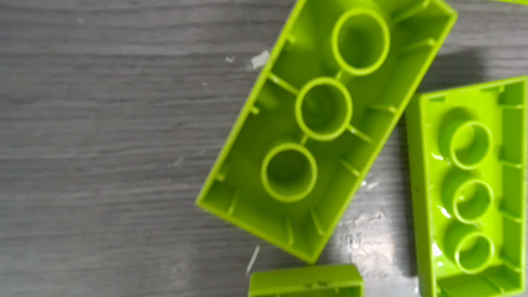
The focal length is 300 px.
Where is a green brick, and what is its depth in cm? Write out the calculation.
Pixel: (467, 125)
Endpoints: (413, 200), (526, 191)
Size in pixels = √((526 − 413)² + (200 − 191)²) = 113 px
True size ≈ 3.3 cm
Depth = focal length × true size / size in pixels = 300 × 3.3 / 113 = 8.8 cm
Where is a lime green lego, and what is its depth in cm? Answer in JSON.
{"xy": [367, 27], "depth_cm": 6.9}
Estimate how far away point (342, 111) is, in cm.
7.0
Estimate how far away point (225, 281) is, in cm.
9.7
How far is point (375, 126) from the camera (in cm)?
7.3
